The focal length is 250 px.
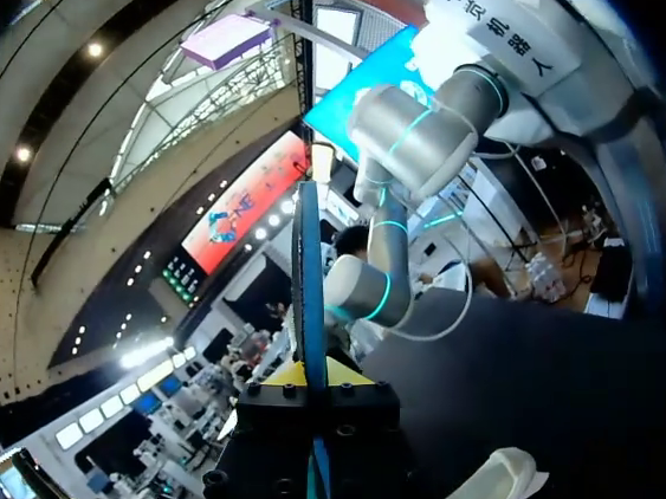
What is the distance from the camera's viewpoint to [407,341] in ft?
2.77

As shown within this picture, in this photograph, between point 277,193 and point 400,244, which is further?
point 277,193

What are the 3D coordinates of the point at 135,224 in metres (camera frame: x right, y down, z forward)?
(-4.608, -0.671, 4.515)

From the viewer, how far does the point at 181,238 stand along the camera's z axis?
18.915ft

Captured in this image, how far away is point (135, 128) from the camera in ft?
12.20

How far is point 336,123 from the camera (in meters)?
1.30

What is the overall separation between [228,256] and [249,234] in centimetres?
78.2

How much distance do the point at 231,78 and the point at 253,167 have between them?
2.48 meters

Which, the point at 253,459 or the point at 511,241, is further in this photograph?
the point at 511,241

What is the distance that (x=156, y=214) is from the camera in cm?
475.9

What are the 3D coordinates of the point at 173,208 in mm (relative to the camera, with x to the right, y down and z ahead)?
(-3844, -1042, 5128)

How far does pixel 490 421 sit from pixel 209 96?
6409 millimetres

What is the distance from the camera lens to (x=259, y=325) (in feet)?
19.67

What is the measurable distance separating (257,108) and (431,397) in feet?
21.06

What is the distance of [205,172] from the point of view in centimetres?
520.4

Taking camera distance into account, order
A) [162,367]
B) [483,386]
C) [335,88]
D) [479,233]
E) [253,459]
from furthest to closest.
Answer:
[162,367], [479,233], [335,88], [483,386], [253,459]

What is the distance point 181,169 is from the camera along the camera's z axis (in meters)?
4.91
